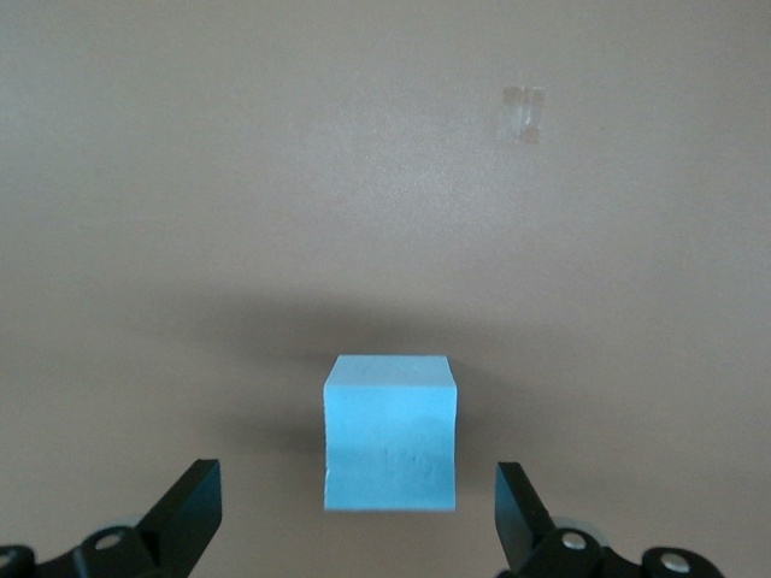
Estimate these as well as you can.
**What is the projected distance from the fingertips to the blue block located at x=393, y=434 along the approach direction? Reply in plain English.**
Projected onto the approach axis, the distance from the fingertips to the blue block located at x=393, y=434 comes to 4.6 centimeters.

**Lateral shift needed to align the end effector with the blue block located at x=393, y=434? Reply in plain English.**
The left/right displacement of the blue block located at x=393, y=434 relative to the tool tip is 1.2 centimeters right.

